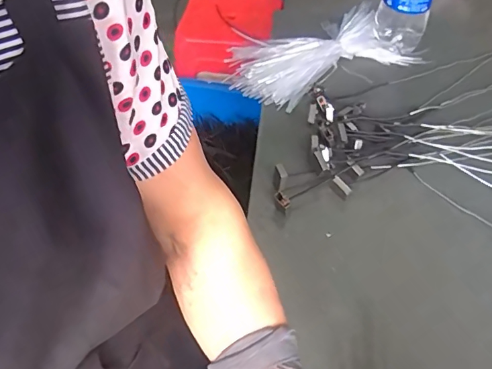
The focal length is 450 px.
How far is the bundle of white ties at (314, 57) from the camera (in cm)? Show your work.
Edges: (231, 85), (420, 59)
Actual size ≈ 39.3 cm
Apparent size = √((420 − 231)² + (85 − 59)²) = 191 px
Distance from the camera = focal length × actual size / apparent size = 450 × 39.3 / 191 = 92.6 cm
